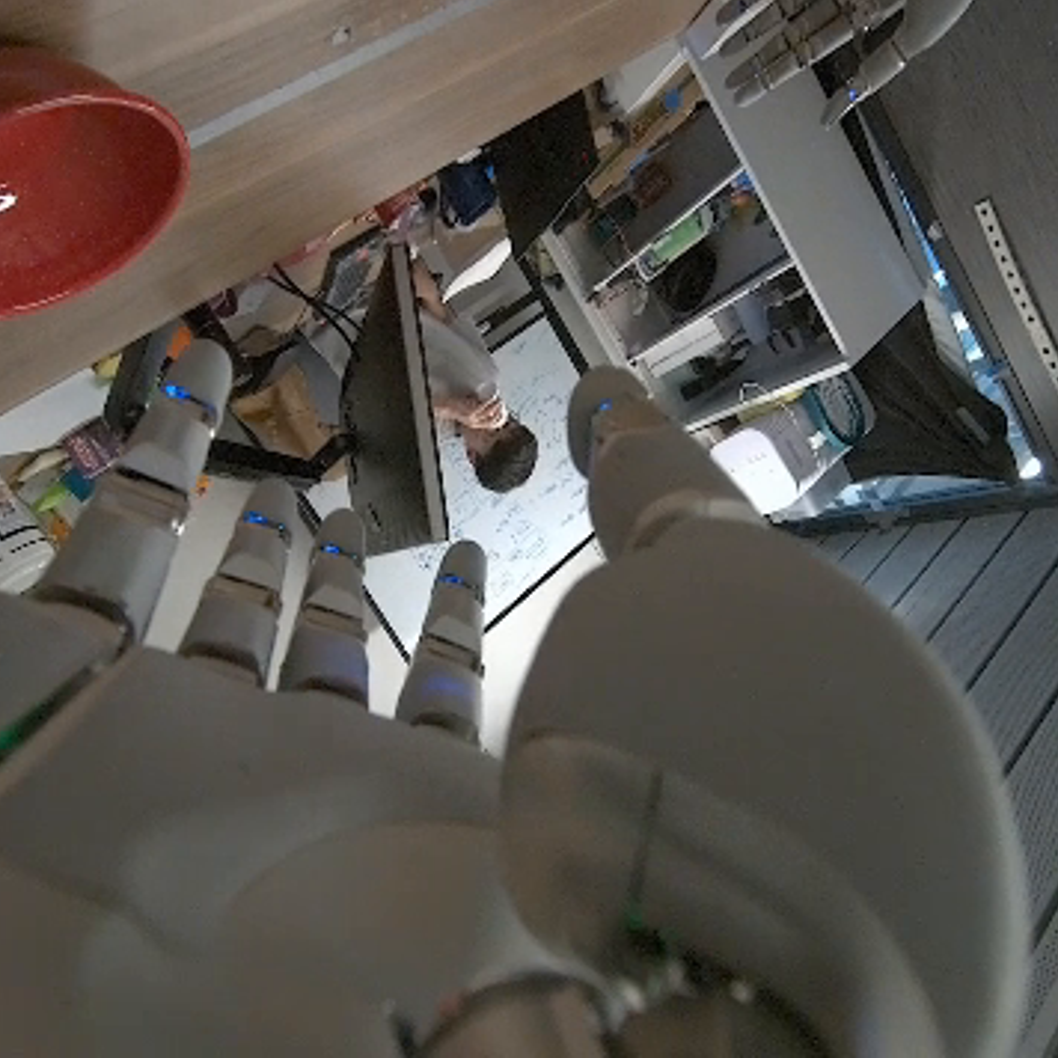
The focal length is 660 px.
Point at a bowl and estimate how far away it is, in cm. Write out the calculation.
Pixel: (31, 164)
Opposite edges: (28, 49), (28, 310)
Span in pixels = 310 - 49 = 261 px
Real span ≈ 14.0 cm
Distance = focal length * real span / span in pixels = 660 * 14.0 / 261 = 35.4 cm
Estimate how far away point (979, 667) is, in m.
1.785
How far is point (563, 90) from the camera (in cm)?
83.7
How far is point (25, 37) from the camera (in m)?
0.313
